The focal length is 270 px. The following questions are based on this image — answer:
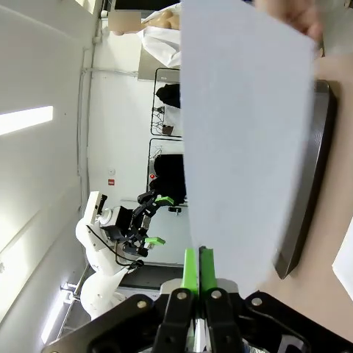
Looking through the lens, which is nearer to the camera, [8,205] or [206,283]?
[206,283]

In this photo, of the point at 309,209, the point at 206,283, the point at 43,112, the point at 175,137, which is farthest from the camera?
the point at 175,137

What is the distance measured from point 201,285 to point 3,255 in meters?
2.699

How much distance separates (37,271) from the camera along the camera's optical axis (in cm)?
282.8

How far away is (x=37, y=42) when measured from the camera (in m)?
2.400

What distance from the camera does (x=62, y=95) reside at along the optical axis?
333.5 cm

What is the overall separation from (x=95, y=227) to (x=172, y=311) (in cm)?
53.7

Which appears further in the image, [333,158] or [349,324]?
[333,158]

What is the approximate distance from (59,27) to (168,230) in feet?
12.521

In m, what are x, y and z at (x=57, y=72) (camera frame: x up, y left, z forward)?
(1.341, 1.573, 3.047)

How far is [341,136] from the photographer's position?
0.363 m

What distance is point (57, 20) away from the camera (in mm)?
2699

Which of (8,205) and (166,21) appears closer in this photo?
(166,21)

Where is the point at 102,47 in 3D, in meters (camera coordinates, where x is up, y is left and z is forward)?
(2.164, 1.274, 4.002)

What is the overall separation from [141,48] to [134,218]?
159.15 inches

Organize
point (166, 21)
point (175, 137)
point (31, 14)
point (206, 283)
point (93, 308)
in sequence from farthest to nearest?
point (175, 137) > point (31, 14) > point (166, 21) > point (93, 308) > point (206, 283)

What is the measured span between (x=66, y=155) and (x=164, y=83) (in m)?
1.874

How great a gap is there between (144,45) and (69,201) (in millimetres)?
2848

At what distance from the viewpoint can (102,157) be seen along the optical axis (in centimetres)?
449.2

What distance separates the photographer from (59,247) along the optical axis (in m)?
3.568

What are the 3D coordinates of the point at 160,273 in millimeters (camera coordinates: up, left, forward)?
(-1861, 338, 4860)

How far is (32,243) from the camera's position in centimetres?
272.9

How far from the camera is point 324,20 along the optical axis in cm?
169.7
